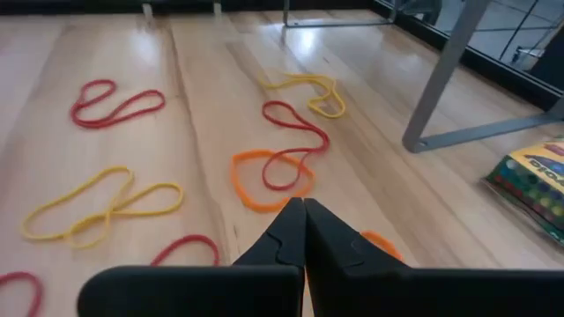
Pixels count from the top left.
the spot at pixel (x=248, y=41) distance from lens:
39.9 cm.
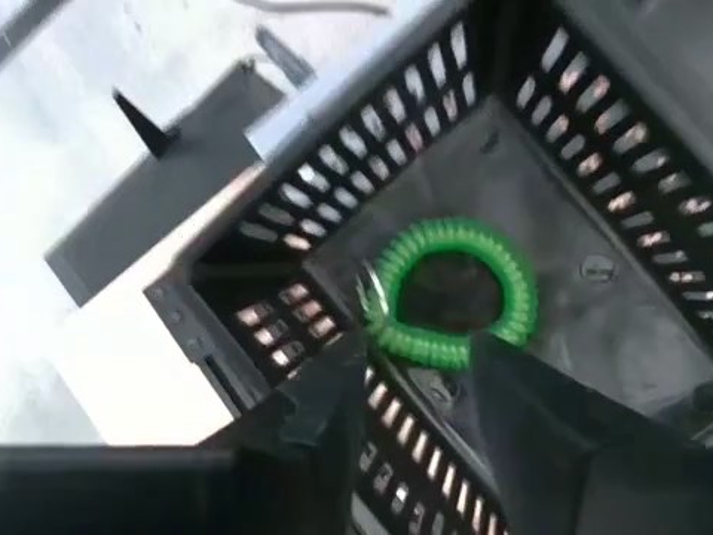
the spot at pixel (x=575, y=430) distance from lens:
6.1 cm.
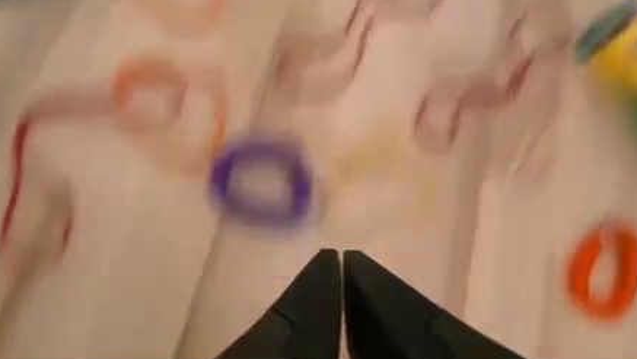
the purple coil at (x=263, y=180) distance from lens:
25.0 cm.
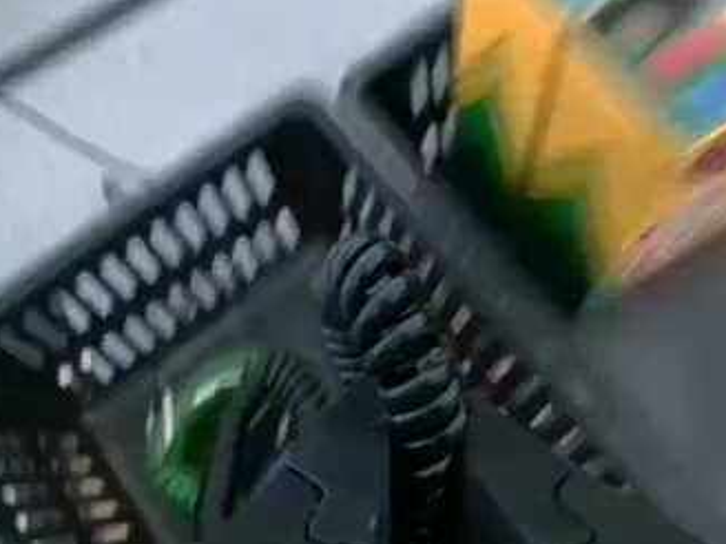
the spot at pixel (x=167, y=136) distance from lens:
136.7 cm.
